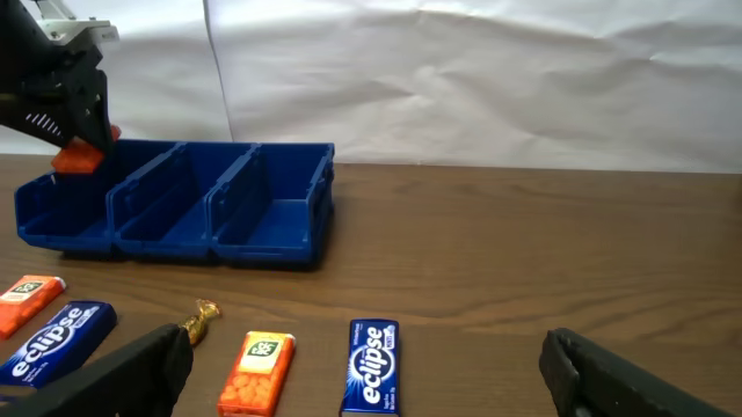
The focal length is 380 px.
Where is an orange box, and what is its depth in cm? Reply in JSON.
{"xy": [251, 393], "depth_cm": 25.3}
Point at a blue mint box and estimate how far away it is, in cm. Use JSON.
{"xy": [372, 382], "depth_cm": 25.1}
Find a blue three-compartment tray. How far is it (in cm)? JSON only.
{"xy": [187, 200], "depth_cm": 48.7}
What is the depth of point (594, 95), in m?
0.549
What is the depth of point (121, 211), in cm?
37.6
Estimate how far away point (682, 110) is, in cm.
55.0
